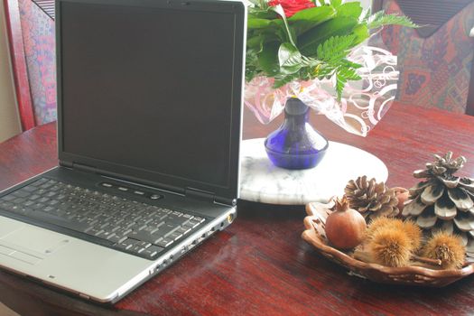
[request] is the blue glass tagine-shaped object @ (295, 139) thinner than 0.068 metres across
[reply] Nope
